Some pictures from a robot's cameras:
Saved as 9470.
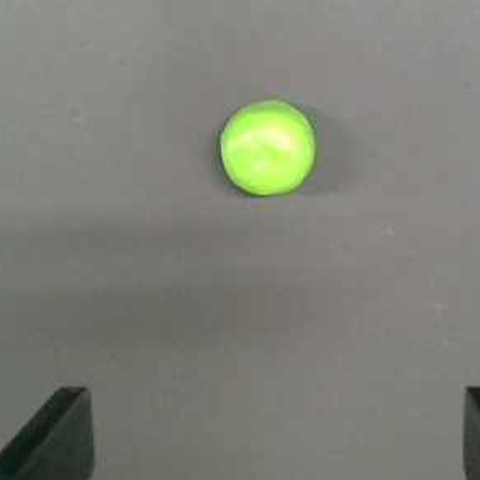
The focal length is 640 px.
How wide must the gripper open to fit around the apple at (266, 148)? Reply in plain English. I'd say 3 inches.
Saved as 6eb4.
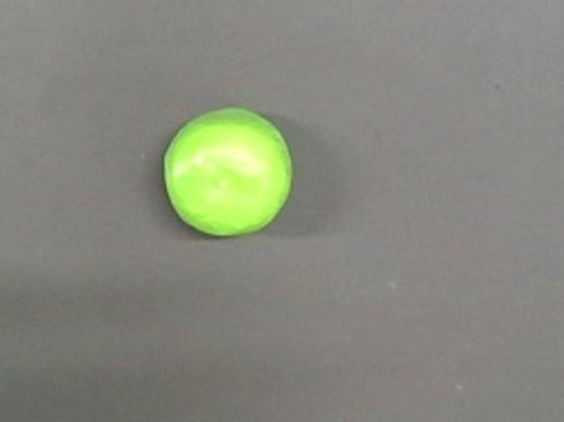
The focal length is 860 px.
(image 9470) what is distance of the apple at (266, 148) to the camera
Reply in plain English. That's 19 inches.
